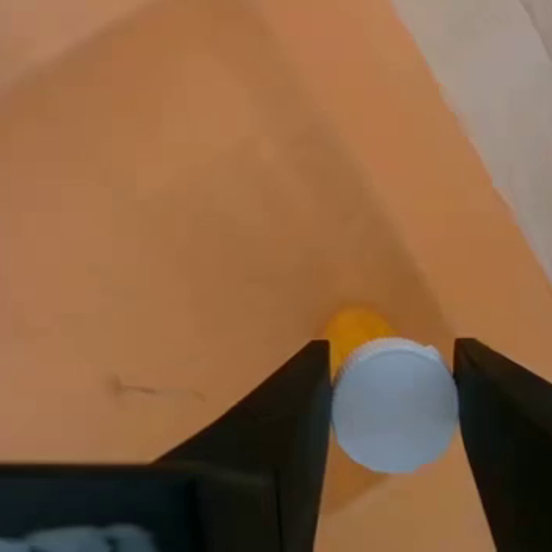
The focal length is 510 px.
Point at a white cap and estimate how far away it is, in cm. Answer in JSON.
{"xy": [395, 387], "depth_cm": 9.9}
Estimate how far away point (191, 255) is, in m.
0.156
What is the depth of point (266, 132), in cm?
15.6
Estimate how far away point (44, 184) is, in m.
0.149
